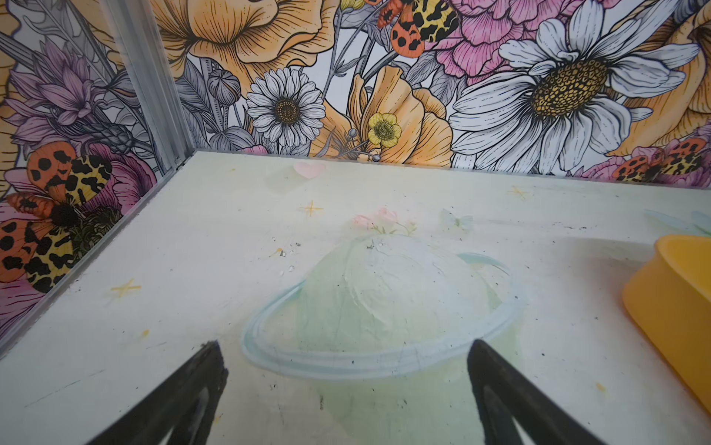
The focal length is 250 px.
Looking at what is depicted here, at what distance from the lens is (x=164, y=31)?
36.0cm

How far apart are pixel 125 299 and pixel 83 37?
0.293 meters

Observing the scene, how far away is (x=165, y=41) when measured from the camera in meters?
0.368

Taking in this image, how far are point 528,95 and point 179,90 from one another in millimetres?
565

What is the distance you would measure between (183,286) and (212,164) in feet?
0.694

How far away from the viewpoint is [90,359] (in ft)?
0.626

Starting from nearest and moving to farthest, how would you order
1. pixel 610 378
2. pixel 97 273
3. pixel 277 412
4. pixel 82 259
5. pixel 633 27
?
pixel 277 412
pixel 610 378
pixel 97 273
pixel 82 259
pixel 633 27

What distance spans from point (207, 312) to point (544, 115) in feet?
1.790

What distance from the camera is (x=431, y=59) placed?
0.372 meters

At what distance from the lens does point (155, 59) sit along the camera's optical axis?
1.210 feet

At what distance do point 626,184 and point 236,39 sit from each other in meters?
0.683

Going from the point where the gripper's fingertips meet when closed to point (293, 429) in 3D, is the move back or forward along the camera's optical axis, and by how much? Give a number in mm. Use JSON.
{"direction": "forward", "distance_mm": 72}

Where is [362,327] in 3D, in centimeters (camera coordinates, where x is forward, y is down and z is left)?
(21.8, 9.1, -1.2)

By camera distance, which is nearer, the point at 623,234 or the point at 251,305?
the point at 251,305

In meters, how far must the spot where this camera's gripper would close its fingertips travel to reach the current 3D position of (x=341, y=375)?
0.115

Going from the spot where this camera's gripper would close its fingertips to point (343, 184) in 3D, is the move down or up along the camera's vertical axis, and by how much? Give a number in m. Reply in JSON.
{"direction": "up", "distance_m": 0.094}

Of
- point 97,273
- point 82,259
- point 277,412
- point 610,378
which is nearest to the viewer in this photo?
point 277,412

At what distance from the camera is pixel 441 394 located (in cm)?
18.4

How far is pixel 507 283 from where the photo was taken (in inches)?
10.39

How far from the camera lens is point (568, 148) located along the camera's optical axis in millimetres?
447

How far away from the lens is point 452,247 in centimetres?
29.7

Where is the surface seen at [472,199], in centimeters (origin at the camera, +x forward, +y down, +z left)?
(36.8, -2.2, -18.3)

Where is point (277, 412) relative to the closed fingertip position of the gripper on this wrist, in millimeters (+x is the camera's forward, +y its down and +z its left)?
(78, 76, 48)

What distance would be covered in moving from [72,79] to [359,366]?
0.420m

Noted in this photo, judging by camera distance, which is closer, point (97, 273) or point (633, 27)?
point (97, 273)

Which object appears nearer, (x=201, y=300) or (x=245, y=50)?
(x=201, y=300)

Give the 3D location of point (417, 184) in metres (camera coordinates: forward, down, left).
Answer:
(0.389, -0.046, -0.108)
